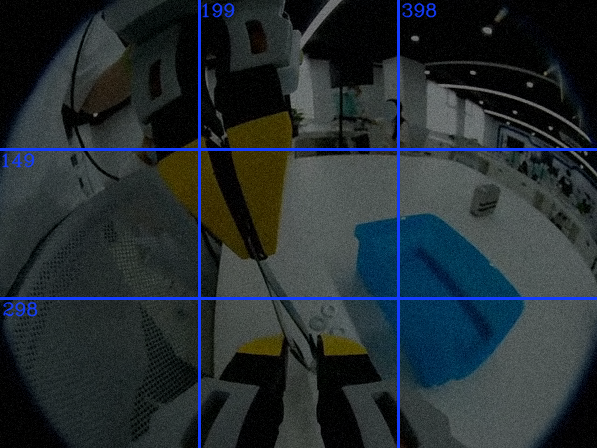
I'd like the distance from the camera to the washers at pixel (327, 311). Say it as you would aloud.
Seventeen centimetres
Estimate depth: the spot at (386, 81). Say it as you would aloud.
Two hundred seventy-four centimetres
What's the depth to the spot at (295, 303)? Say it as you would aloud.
Eighteen centimetres
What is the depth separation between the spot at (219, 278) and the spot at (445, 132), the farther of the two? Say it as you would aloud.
Three hundred forty-six centimetres
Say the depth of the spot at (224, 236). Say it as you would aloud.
Six centimetres
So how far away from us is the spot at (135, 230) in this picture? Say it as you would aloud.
Fifteen centimetres
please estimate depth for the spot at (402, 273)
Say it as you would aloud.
Twenty centimetres
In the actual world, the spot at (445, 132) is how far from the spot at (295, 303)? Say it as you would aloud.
Six hundred five centimetres
